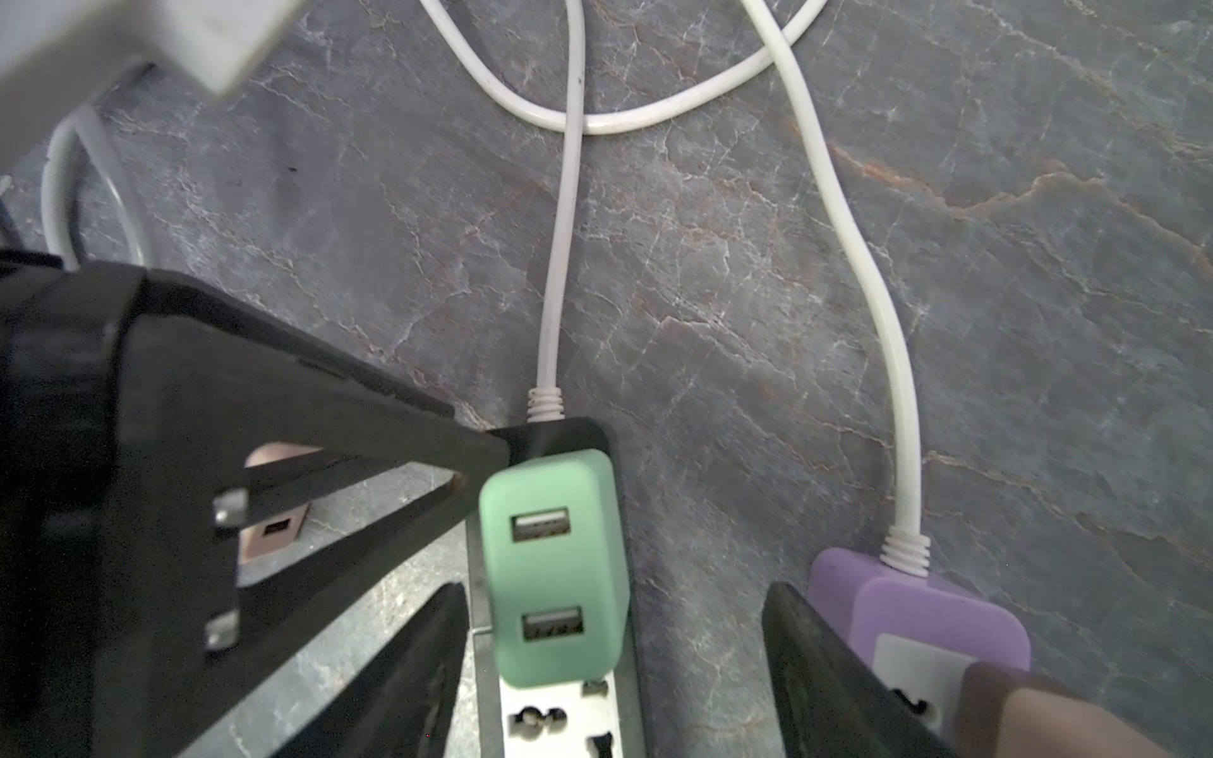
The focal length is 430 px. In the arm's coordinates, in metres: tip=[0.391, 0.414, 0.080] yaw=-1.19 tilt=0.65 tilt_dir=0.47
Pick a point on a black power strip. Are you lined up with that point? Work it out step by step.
Black power strip: pixel (564, 715)
Where the gripper would land if lowered vertically: (607, 608)
Offset right in the image ~ -0.015 m
Offset up in the image ~ -0.039 m
Image right, in the arm's axes = (cos(yaw), sin(yaw)) = (cos(-1.19), sin(-1.19)) = (0.372, -0.928)
Image up, in the arm's axes = (-sin(yaw), cos(yaw)) = (0.928, 0.372)
Move = offset right * image right + offset up * image up = -0.015 * (0.372, -0.928) + (-0.039) * (0.928, 0.372) = (-0.042, -0.001) m
Target = tip + move = (0.391, 0.414) + (-0.042, -0.001) = (0.349, 0.413) m
Distance to move = sqrt((-0.042)**2 + (-0.001)**2) = 0.042 m
Lined up (within 0.02 m)? 0.042 >= 0.02, so no
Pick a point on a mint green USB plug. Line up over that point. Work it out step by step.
Mint green USB plug: pixel (555, 564)
Where the gripper would land if lowered vertically: (607, 608)
Offset right in the image ~ -0.009 m
Offset up in the image ~ 0.011 m
Image right, in the arm's axes = (cos(yaw), sin(yaw)) = (cos(-1.19), sin(-1.19)) = (0.372, -0.928)
Image up, in the arm's axes = (-sin(yaw), cos(yaw)) = (0.928, 0.372)
Move = offset right * image right + offset up * image up = -0.009 * (0.372, -0.928) + 0.011 * (0.928, 0.372) = (0.007, 0.012) m
Target = tip + move = (0.391, 0.414) + (0.007, 0.012) = (0.398, 0.426) m
Distance to move = sqrt(0.007**2 + 0.012**2) = 0.014 m
Lined up already (within 0.02 m)? 0.014 < 0.02, so yes
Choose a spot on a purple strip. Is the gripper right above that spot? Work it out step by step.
Purple strip: pixel (920, 624)
Where the gripper would land if lowered vertically: (607, 608)
Offset right in the image ~ 0.087 m
Offset up in the image ~ -0.013 m
Image right, in the arm's axes = (cos(yaw), sin(yaw)) = (cos(-1.19), sin(-1.19)) = (0.372, -0.928)
Image up, in the arm's axes = (-sin(yaw), cos(yaw)) = (0.928, 0.372)
Move = offset right * image right + offset up * image up = 0.087 * (0.372, -0.928) + (-0.013) * (0.928, 0.372) = (0.020, -0.086) m
Target = tip + move = (0.391, 0.414) + (0.020, -0.086) = (0.411, 0.328) m
Distance to move = sqrt(0.020**2 + (-0.086)**2) = 0.088 m
Lined up (within 0.02 m)? 0.088 >= 0.02, so no
